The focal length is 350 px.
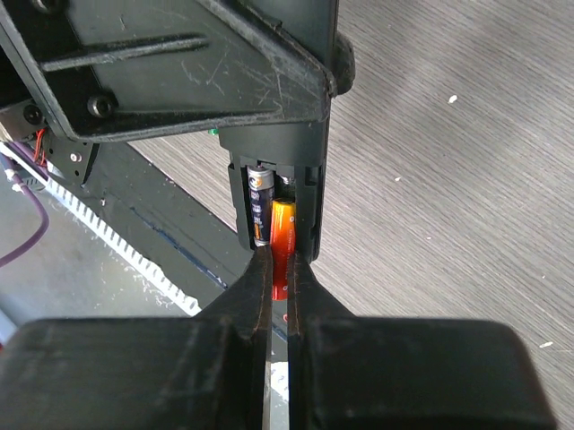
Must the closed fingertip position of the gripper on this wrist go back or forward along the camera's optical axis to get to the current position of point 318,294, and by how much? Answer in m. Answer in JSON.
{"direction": "back", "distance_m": 0.055}

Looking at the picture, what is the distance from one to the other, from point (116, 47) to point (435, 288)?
0.830ft

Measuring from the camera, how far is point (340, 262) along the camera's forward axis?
29.0 centimetres

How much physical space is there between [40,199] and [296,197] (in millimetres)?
422

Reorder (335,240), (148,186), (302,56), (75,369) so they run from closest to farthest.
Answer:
(75,369)
(302,56)
(335,240)
(148,186)

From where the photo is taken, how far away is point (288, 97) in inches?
3.65

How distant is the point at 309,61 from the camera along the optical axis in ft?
0.291

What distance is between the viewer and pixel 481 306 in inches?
10.08

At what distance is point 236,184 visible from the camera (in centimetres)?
13.3

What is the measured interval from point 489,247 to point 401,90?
4.85 inches

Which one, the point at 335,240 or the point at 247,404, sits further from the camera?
the point at 335,240

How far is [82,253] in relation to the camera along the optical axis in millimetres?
426

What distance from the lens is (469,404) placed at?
0.095 feet

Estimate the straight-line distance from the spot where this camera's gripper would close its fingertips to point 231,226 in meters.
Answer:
0.179

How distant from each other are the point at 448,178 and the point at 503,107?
0.053 m

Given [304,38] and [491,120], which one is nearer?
[304,38]

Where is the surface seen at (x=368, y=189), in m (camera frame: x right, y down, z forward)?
(0.059, -0.019, 0.260)

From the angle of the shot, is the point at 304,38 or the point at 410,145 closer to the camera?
the point at 304,38

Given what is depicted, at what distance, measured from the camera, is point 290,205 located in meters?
0.132

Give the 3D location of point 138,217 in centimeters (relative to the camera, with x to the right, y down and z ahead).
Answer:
(-15.6, 0.3, 36.4)

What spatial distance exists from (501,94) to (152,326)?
24.0 cm

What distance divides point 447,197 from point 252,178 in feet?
0.546

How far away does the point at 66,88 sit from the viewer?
0.102 metres

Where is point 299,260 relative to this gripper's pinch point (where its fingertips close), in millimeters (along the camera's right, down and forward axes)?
(7, -1, -22)

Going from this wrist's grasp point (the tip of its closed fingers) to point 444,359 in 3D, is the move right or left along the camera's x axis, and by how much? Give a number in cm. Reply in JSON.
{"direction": "right", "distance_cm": 1.7}

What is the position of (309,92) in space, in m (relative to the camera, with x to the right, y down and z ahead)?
(0.006, -0.031, 0.090)

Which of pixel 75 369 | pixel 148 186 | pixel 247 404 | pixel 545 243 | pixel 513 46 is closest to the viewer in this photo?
pixel 75 369
